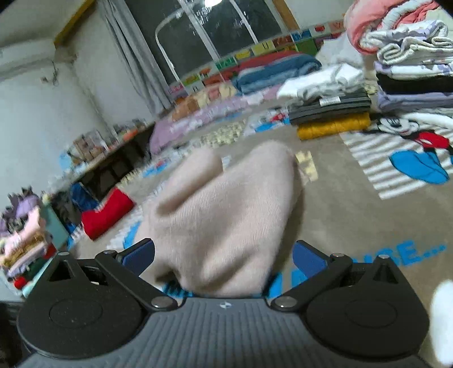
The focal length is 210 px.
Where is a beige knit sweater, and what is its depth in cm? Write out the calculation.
Position in the image: (214, 225)
Endpoints: (157, 197), (284, 230)
Apparent span = √((284 − 157)² + (230 − 197)²) = 131 px
Physical span ≈ 14.9 cm
Distance from the camera = focal length × physical span / apparent span = 210 × 14.9 / 131 = 23.9 cm
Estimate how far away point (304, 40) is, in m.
1.248
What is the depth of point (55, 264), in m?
0.065
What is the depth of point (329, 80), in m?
0.400
